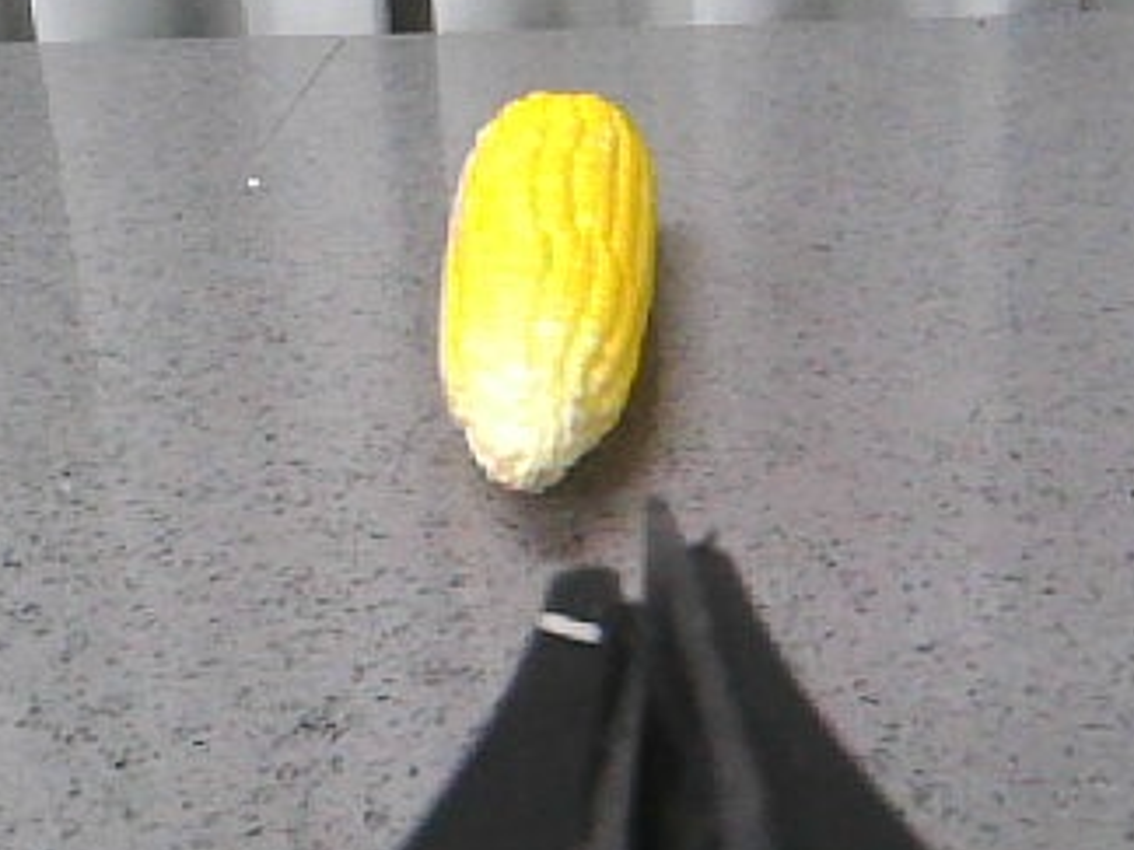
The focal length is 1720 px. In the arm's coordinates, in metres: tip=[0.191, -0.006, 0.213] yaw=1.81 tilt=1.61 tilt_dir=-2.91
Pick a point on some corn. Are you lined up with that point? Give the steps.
Corn: pixel (547, 285)
Where the gripper would land if lowered vertically: below the picture
Offset right in the picture ≈ -0.024 m
Offset up in the picture ≈ 0.238 m
Picture right, in the arm's axes = (cos(yaw), sin(yaw)) = (cos(1.81), sin(1.81)) = (-0.237, 0.972)
Picture up, in the arm's axes = (-sin(yaw), cos(yaw)) = (-0.972, -0.237)
Move = offset right × picture right + offset up × picture up = -0.024 × (-0.237, 0.972) + 0.238 × (-0.972, -0.237) = (-0.226, -0.080) m
New position = tip + move = (0.191, -0.006) + (-0.226, -0.080) = (-0.035, -0.086) m
Length of the move = √((-0.226)² + (-0.080)²) = 0.240 m
Lined up (within 0.02 m)? 0.240 ≥ 0.02, so no
